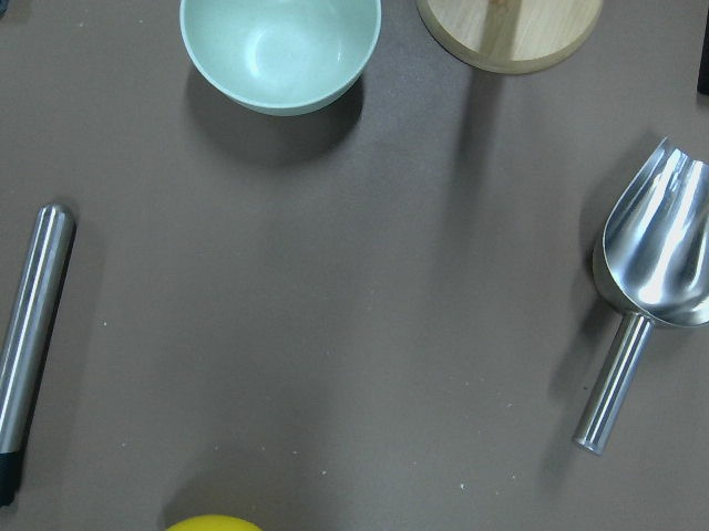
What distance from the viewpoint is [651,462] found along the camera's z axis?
1.193 ft

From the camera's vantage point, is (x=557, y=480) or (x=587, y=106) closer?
(x=557, y=480)

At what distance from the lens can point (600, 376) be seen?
326 mm

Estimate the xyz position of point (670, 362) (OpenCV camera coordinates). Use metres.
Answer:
(0.230, 0.072, 0.373)

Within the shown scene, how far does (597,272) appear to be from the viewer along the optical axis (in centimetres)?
35.3

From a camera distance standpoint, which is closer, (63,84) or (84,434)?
(84,434)

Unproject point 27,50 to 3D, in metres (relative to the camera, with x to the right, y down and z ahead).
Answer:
(-0.254, -0.166, 0.394)

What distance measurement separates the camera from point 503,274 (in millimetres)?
379

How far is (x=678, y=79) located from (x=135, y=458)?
49.7 centimetres

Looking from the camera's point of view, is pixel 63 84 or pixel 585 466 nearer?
pixel 585 466

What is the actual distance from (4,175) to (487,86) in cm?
37.2

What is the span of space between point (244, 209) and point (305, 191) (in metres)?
0.047

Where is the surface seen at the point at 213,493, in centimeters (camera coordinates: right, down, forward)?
(-9.9, 16.0, 35.6)

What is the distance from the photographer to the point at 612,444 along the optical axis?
1.197 feet

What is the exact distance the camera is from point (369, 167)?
0.387m

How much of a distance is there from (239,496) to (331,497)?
6.4 centimetres

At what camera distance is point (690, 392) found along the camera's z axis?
1.214ft

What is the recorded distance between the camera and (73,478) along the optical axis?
1.166 feet

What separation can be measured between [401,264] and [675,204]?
0.202m

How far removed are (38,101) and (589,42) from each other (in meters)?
0.430

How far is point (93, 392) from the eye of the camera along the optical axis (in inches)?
14.29
